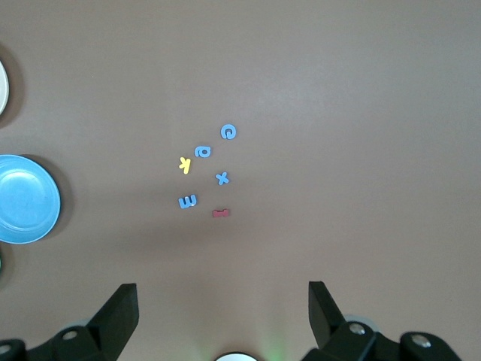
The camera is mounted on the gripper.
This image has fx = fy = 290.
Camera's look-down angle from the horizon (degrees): 80 degrees
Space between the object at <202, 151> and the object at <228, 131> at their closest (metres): 0.037 m
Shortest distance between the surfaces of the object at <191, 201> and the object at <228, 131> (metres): 0.141 m
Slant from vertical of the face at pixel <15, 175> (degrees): 89 degrees
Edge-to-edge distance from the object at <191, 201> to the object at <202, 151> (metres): 0.084 m
